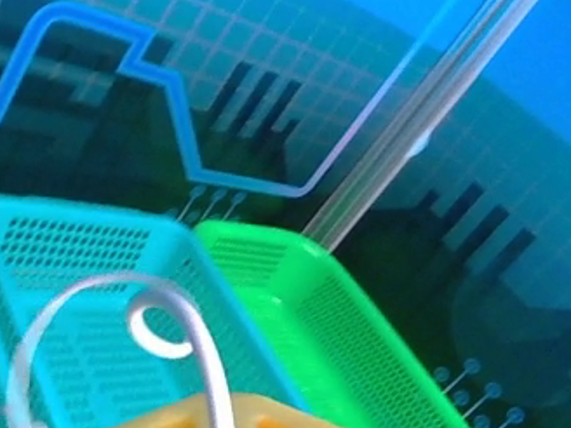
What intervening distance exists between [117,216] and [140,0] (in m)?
0.227

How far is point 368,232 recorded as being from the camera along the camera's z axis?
986 millimetres

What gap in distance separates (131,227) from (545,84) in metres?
0.524

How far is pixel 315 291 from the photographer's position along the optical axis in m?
0.952

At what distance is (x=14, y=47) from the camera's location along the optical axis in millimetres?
535

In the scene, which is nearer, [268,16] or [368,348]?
[268,16]

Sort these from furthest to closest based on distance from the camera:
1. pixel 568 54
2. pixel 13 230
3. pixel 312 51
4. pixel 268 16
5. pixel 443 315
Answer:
pixel 443 315 → pixel 568 54 → pixel 312 51 → pixel 268 16 → pixel 13 230

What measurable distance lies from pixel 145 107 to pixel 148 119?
0.055 ft

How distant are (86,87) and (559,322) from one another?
0.591 metres

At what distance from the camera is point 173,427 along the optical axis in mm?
81

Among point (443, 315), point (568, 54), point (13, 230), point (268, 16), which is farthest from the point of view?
point (443, 315)

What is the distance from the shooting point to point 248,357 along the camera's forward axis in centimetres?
67.0

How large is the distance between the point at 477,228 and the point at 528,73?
0.660 ft

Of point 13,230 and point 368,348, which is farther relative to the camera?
point 368,348

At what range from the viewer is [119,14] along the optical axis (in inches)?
22.60

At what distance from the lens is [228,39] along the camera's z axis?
26.35 inches

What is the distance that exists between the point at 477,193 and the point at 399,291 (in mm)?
169

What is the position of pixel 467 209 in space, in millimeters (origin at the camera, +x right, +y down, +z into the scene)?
(231, -7, 897)

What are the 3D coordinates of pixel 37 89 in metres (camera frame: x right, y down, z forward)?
(-0.219, -0.110, 0.577)

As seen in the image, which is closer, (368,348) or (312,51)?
(312,51)

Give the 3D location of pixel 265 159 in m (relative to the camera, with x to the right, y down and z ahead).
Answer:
(-0.026, -0.068, 0.838)

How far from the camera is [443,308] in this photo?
908 millimetres

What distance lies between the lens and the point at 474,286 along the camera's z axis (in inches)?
34.78
